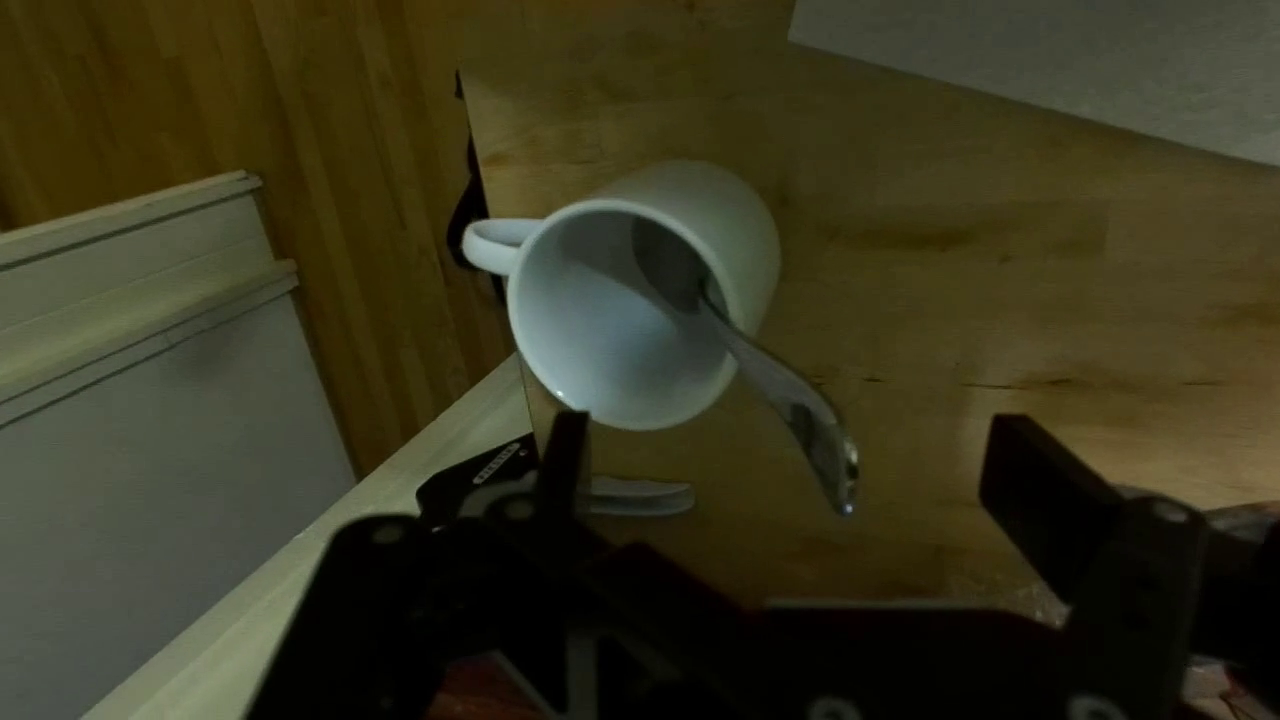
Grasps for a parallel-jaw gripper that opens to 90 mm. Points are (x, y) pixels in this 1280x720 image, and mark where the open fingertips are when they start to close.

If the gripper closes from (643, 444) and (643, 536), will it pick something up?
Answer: Yes

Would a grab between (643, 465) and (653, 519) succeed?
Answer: Yes

